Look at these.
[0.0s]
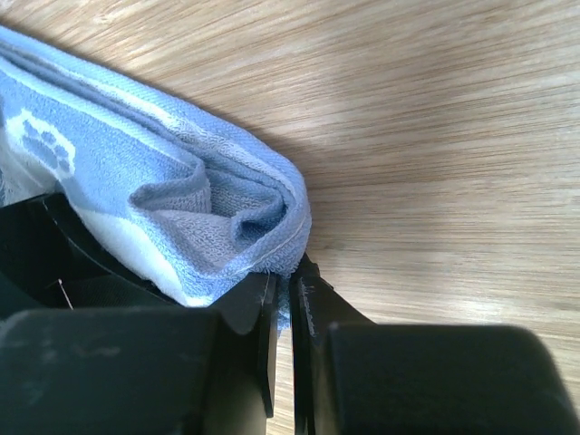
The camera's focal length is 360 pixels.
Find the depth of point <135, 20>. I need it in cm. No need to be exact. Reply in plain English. That's 13cm.
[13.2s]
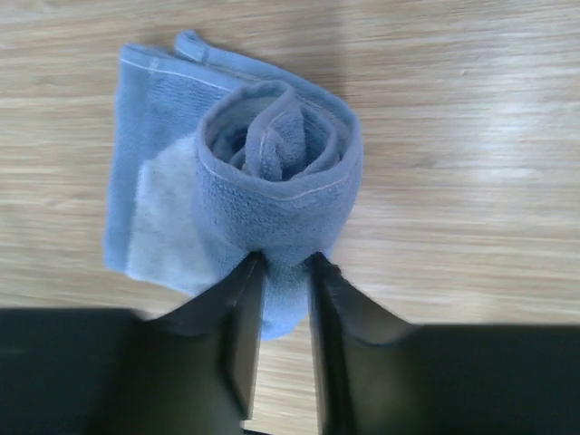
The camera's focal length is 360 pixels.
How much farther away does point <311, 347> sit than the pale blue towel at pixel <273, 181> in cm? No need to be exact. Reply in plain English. by 10cm
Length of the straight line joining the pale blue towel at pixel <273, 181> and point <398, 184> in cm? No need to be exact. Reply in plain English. 7cm
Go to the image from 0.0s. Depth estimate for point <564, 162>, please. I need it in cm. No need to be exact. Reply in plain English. Estimated at 10cm.
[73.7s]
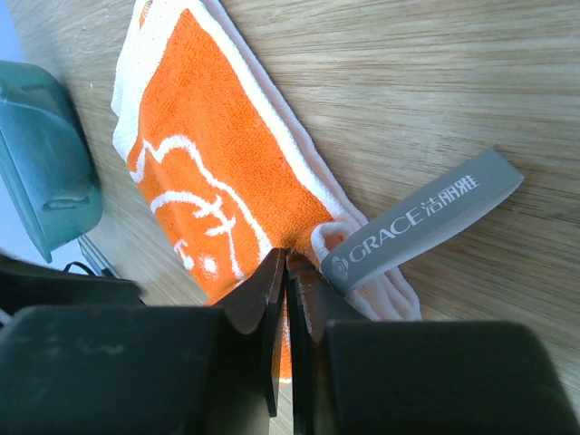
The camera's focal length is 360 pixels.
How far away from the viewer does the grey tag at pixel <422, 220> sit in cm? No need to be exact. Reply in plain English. About 10cm.
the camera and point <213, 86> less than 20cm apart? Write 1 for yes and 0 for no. 1
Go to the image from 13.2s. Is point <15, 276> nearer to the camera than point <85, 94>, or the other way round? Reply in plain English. The nearer one is point <85, 94>.
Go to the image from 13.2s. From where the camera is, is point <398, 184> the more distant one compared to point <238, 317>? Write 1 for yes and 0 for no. 1
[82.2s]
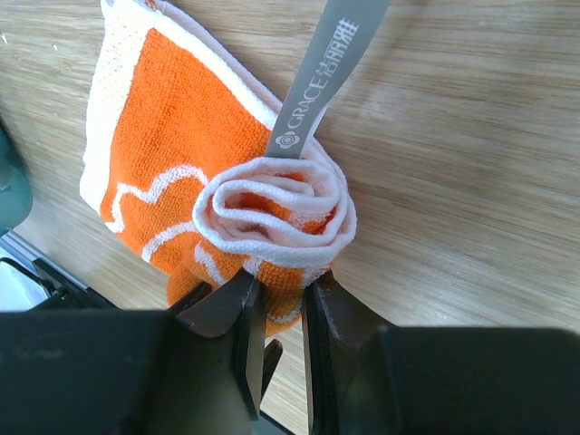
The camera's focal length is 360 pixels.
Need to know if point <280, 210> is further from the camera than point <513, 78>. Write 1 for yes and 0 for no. 1
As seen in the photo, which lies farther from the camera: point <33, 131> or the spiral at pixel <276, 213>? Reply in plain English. Point <33, 131>, by depth.
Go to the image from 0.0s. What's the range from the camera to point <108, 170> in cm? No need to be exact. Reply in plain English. Close to 16cm.
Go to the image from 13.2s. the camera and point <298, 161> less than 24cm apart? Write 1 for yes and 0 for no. 1
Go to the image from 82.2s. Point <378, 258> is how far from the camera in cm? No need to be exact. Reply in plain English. Approximately 14cm.
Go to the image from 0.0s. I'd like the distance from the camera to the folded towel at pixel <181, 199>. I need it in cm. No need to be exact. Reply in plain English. It's 14cm away.
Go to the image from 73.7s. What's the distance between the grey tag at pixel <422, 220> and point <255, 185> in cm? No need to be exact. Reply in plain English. That's roughly 7cm.
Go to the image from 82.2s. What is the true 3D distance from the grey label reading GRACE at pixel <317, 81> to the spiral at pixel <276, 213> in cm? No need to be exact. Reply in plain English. Around 4cm, point to point.
